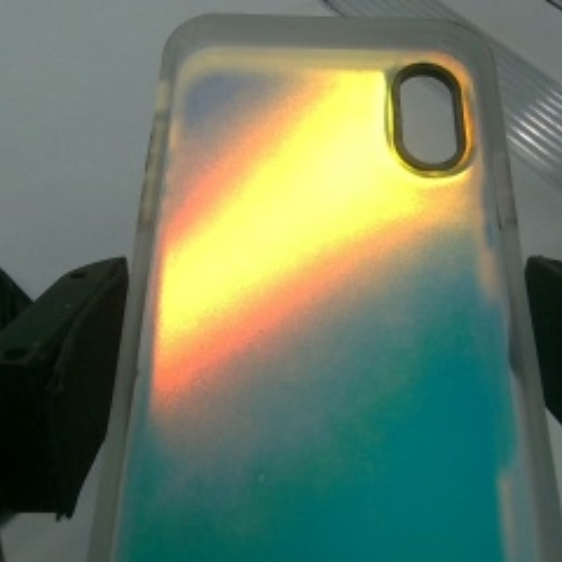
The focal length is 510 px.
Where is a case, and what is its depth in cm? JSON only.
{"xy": [329, 436], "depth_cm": 7.9}
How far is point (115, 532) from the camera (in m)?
0.074
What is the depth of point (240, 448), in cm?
7.8
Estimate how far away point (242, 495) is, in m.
0.076
